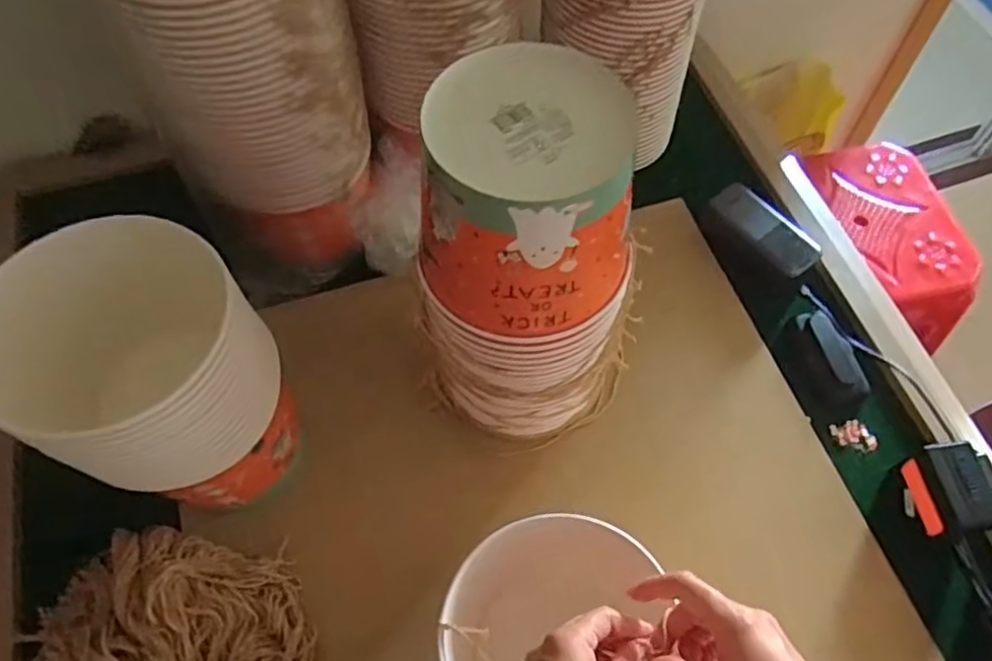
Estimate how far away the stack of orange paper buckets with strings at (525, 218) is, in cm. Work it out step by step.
Endpoints: (535, 41), (528, 440)
Real size ≈ 31.6 cm
Size in the image = sqrt((535 - 528)^2 + (440 - 41)^2) = 399 px
Focal length ≈ 680 px
Distance = focal length * real size / size in the image = 680 * 31.6 / 399 = 53.9 cm
